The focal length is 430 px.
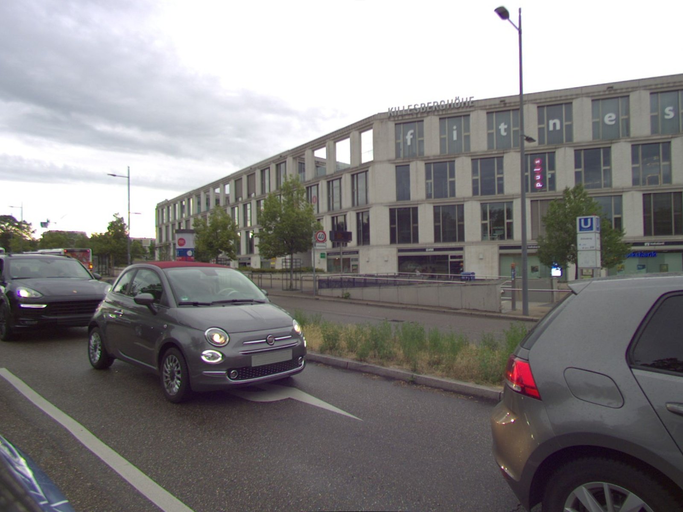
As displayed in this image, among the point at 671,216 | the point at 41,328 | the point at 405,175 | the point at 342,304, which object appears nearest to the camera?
the point at 41,328

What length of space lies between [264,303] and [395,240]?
3767 centimetres

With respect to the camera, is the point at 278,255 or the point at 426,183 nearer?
the point at 278,255

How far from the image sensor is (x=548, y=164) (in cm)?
3570

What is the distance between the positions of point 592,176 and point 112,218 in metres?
51.7

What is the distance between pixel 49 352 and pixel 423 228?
3418 cm

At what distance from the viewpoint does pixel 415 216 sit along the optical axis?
131ft

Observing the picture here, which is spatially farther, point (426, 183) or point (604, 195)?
point (426, 183)

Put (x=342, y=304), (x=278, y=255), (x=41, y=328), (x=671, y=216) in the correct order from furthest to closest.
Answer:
(x=671, y=216)
(x=278, y=255)
(x=342, y=304)
(x=41, y=328)

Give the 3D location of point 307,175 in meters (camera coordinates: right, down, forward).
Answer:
(-3.90, -9.12, 49.91)

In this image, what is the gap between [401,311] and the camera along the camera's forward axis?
17.7 metres

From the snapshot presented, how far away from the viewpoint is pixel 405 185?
142 ft

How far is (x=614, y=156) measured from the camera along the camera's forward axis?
3365 centimetres

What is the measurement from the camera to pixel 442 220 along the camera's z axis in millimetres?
38824

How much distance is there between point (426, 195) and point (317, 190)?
14.5 metres

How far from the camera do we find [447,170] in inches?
1521

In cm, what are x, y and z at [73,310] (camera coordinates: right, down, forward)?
(-522, 104, 859)

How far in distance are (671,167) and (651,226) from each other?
470 cm

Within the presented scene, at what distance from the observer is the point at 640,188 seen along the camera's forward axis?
32.9 metres

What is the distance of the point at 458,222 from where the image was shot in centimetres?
3840

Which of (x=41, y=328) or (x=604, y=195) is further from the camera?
(x=604, y=195)

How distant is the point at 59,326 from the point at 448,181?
34687 millimetres

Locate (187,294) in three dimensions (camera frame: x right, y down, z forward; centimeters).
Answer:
(-215, 52, 609)
